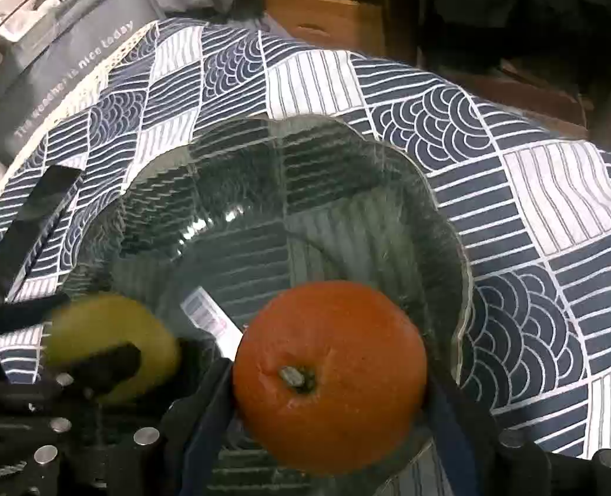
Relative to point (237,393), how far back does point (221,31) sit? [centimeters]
Point (221,31) is farther by 24.0 cm.
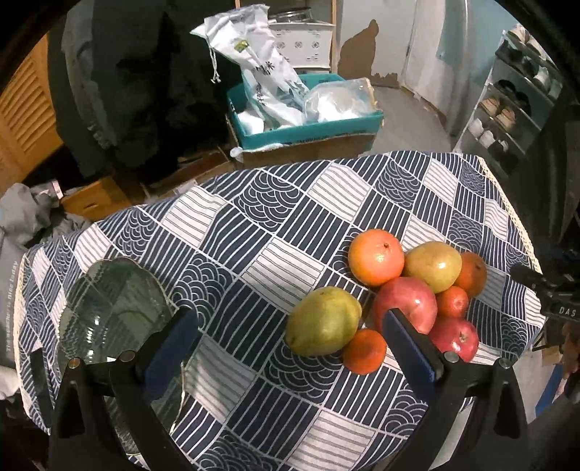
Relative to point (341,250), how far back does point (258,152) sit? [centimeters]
Point (258,152) is farther by 15.7 cm.
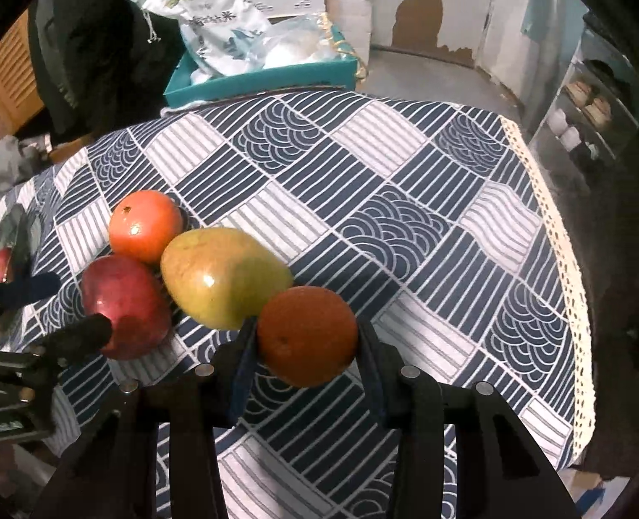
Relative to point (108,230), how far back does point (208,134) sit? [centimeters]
Point (208,134) is farther by 7.7 cm.
